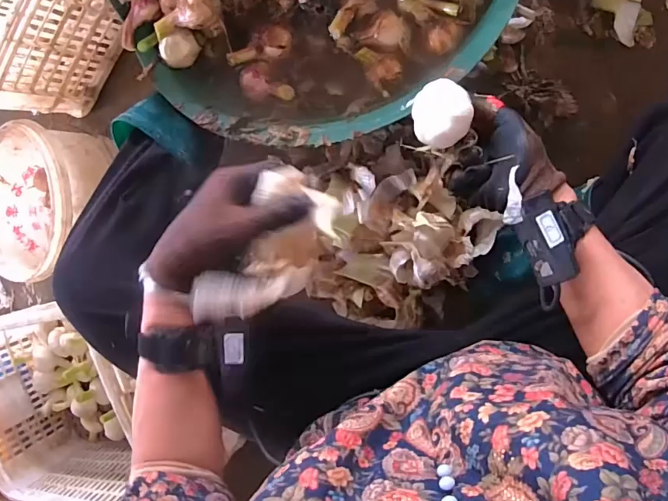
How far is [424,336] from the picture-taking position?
0.44 m

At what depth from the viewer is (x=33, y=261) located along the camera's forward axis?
0.75 metres

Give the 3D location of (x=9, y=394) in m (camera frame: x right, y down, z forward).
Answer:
(-0.731, 0.352, 0.866)

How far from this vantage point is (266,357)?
38.6 cm

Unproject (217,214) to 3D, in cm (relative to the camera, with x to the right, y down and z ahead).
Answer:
(-8.7, -2.5, 35.1)

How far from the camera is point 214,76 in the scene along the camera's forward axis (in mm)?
605

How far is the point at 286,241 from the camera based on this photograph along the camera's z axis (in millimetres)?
383

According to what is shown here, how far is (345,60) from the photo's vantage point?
564mm

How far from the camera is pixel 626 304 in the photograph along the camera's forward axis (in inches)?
12.74

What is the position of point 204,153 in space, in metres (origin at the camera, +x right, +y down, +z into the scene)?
(-0.167, -0.120, 0.589)

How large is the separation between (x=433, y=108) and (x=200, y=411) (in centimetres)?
31.7

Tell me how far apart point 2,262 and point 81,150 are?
248mm

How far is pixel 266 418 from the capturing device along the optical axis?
389mm

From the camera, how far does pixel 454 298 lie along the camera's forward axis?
2.349 ft
